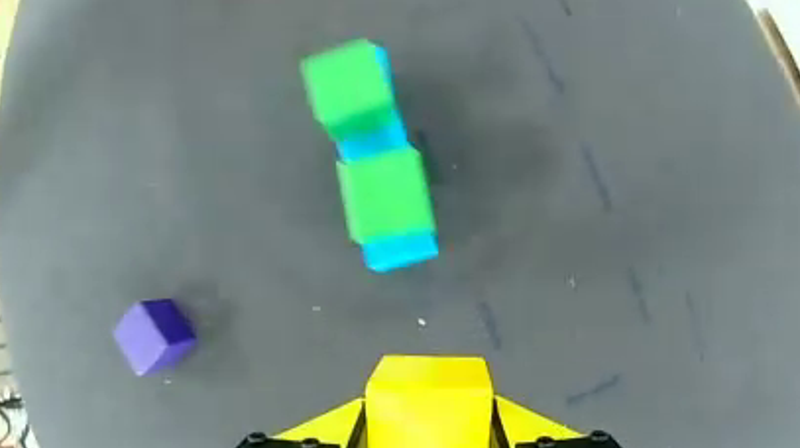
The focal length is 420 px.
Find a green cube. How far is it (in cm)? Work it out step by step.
Location: (384, 189)
Endpoints: (345, 205), (428, 188)
Apparent size = √((428 − 345)² + (205 − 188)²) = 85 px
Actual size ≈ 3.1 cm
Depth = focal length × actual size ÷ apparent size = 420 × 3.1 ÷ 85 = 15.3 cm
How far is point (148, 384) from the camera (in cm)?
19.9
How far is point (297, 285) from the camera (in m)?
0.206
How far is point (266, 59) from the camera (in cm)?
21.2
